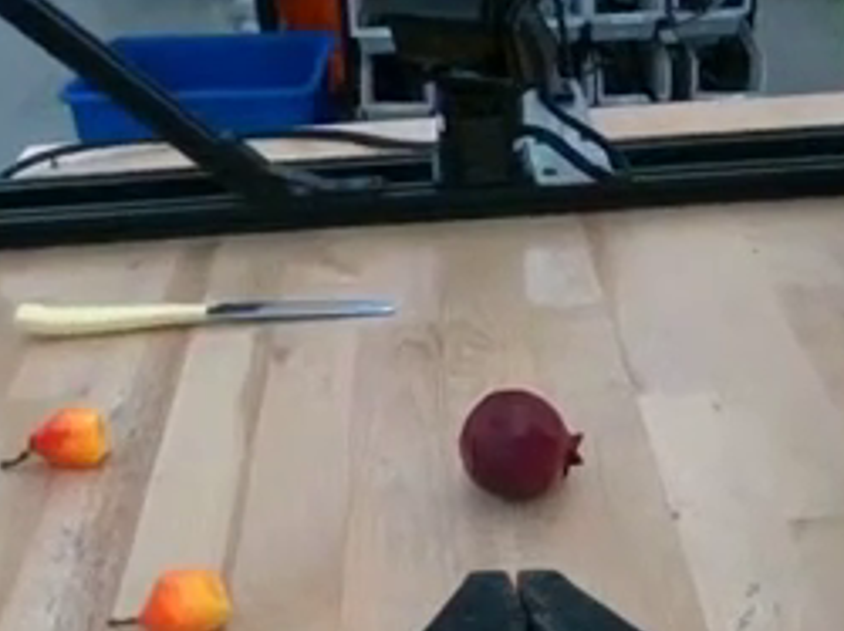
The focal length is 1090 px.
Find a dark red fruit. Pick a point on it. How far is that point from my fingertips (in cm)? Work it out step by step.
Where the fingertips would meet: at (503, 612), depth: about 10.9 cm
Dark red fruit: at (518, 443), depth: about 46.3 cm
Ahead = object depth - fingertip depth = 46.3 - 10.9 = 35.4 cm
Right of the fingertips: about 4.0 cm
Down from the fingertips: about -1.1 cm
Distance = sqrt(ahead^2 + right^2 + down^2) = sqrt(35.4^2 + 4.0^2 + (-1.1)^2) = 35.6 cm
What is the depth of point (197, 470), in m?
0.514
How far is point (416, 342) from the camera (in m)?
0.594
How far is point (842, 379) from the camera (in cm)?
54.0
